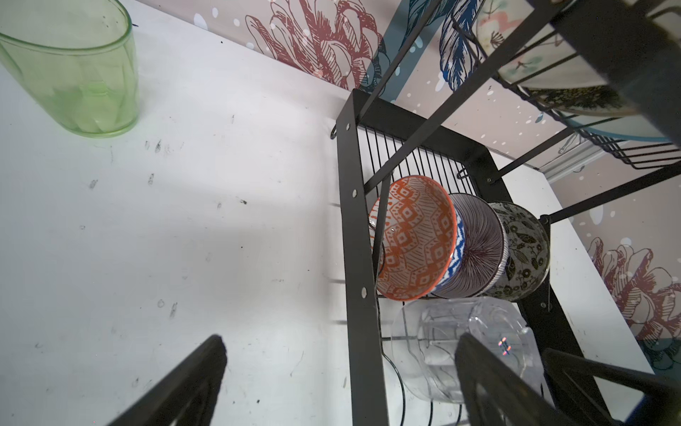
> Would a gripper starting at the right edge of the image have more or less risk of hitting the leaf-patterned bowl @ (526, 271) than one at the left edge?
more
> With the gripper at the image centre, which of its sides is more likely to bump the green tumbler @ (93, 71), right or left?
left
